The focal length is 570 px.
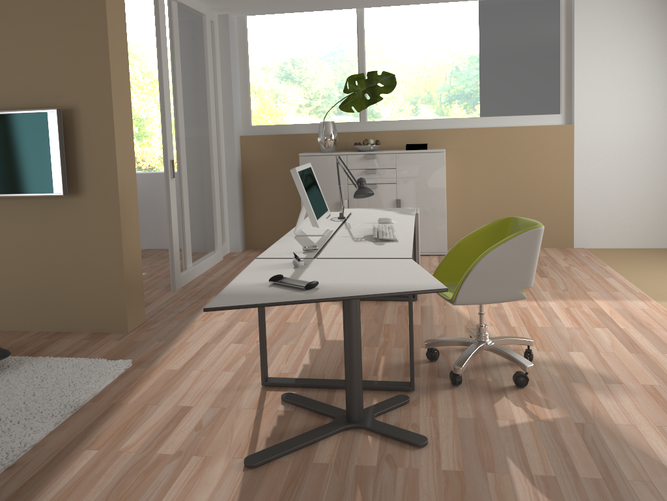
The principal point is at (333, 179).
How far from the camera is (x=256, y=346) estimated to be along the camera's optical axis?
11.8ft

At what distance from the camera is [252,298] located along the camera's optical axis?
2.25m

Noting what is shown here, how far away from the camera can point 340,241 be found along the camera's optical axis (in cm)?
334

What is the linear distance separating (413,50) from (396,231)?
127 inches

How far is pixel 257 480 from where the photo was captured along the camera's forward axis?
2.22 m

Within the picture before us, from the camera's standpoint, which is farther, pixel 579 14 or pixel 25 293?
pixel 579 14

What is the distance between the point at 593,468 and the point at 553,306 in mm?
2042

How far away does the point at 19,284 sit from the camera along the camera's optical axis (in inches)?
158

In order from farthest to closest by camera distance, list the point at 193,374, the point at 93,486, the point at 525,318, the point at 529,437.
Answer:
the point at 525,318 > the point at 193,374 > the point at 529,437 > the point at 93,486

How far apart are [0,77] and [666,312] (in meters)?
4.85

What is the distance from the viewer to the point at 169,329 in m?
3.97

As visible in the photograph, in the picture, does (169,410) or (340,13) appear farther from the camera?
(340,13)

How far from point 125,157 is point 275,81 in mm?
2855

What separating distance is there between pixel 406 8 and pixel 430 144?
149 cm

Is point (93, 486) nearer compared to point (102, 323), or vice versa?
point (93, 486)

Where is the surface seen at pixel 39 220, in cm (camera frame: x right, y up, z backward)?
(-203, -28, -395)

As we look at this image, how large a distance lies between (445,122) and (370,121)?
819 mm

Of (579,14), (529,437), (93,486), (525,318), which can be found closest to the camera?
(93,486)

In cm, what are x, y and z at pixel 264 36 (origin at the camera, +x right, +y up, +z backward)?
(-79, 161, -649)

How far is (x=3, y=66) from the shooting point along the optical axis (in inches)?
153

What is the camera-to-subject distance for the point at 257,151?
6.51m

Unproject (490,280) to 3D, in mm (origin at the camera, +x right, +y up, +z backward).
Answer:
(806, -520, -2948)

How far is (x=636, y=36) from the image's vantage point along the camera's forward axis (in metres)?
5.80
